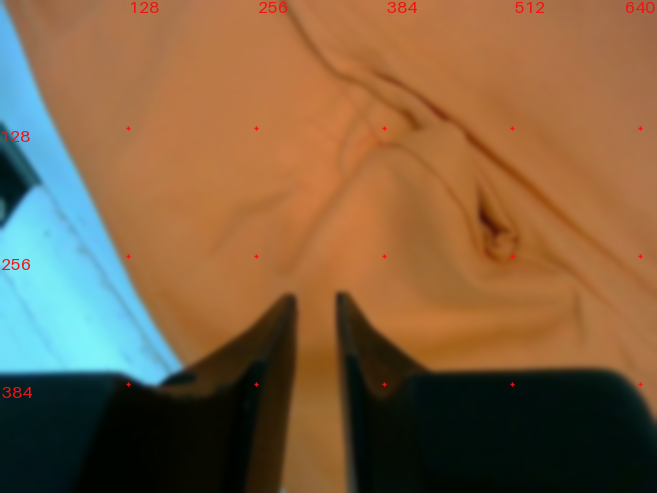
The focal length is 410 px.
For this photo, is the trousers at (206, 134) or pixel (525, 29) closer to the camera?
Pixel (525, 29)

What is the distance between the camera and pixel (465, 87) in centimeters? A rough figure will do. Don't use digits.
Twenty-five centimetres

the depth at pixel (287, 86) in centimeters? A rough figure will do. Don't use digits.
Thirty centimetres

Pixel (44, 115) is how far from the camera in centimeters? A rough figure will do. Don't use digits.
Thirty-nine centimetres

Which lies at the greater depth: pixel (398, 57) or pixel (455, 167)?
Pixel (398, 57)

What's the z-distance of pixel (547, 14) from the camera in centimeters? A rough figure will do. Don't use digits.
Twenty-four centimetres

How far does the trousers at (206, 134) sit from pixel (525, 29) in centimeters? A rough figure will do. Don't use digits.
Twenty-three centimetres

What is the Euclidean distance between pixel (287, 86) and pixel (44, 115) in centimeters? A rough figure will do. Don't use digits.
Twenty-seven centimetres

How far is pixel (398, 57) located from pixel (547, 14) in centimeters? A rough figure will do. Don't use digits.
Nine centimetres

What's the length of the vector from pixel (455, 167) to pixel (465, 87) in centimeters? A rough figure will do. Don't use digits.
Seven centimetres

